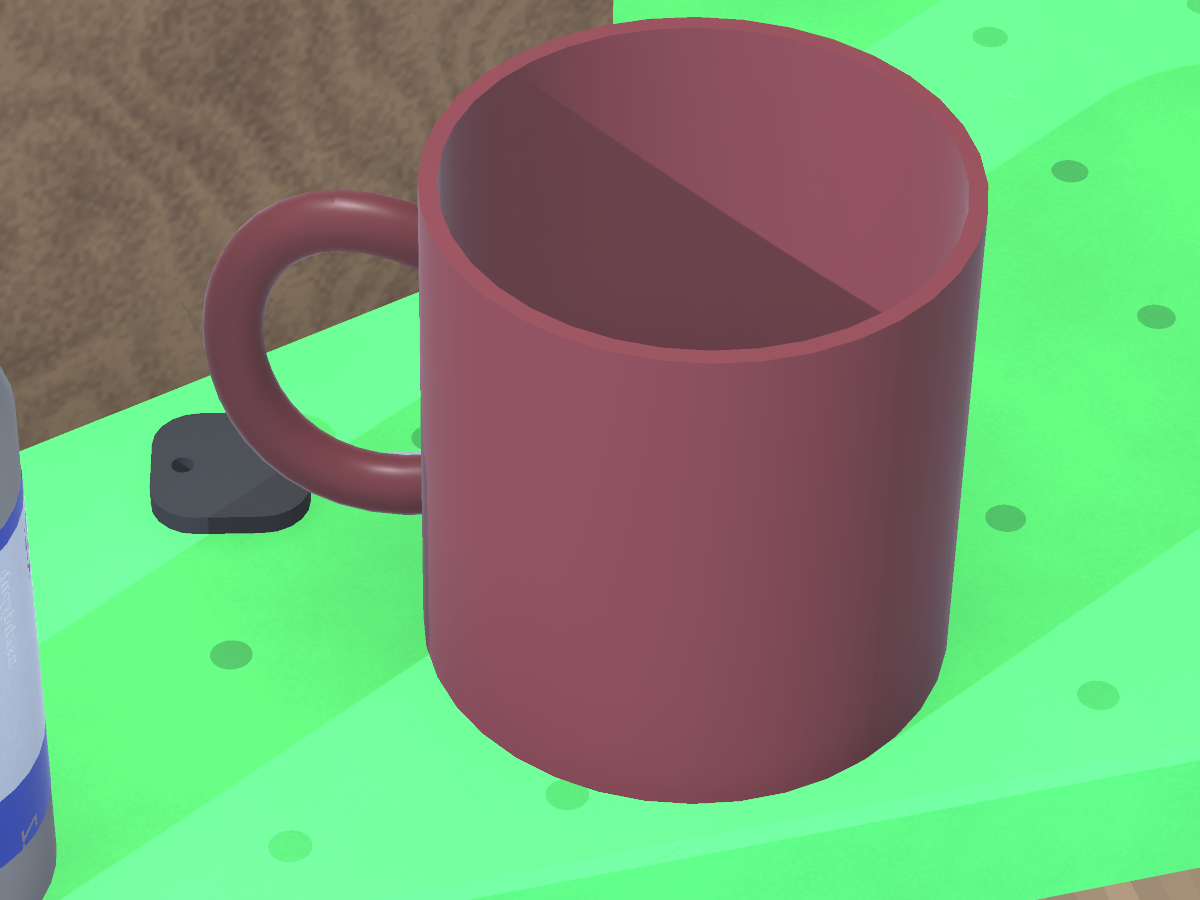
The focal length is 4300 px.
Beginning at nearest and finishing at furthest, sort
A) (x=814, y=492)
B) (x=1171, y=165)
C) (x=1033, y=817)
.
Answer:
(x=814, y=492), (x=1033, y=817), (x=1171, y=165)

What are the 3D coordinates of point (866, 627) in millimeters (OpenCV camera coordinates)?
(42, 28, 676)

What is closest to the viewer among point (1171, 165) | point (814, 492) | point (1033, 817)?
point (814, 492)

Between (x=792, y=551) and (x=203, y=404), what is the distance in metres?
0.15

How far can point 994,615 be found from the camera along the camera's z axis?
2.372 ft

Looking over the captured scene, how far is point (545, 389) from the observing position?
64.1 centimetres

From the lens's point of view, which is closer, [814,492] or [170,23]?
[814,492]

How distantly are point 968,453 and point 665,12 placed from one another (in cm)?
14.3

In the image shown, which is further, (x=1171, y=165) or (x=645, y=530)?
(x=1171, y=165)

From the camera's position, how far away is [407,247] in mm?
674

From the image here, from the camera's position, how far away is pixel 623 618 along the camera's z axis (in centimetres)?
66.4

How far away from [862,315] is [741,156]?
0.111ft

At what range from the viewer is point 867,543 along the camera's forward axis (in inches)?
26.11

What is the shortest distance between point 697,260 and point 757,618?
84 millimetres

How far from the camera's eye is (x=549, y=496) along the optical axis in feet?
2.15

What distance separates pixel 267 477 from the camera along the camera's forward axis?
74.1 centimetres

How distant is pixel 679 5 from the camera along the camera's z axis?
2.810 feet

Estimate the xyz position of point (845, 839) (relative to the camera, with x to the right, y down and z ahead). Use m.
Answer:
(0.039, 0.062, 0.689)

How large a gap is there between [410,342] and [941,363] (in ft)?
0.49

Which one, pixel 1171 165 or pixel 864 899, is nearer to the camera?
pixel 864 899

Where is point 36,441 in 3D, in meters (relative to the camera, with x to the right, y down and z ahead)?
(-0.098, -0.001, 0.752)

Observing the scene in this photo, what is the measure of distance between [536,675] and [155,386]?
4.55 inches

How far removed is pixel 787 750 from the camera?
68.4 centimetres
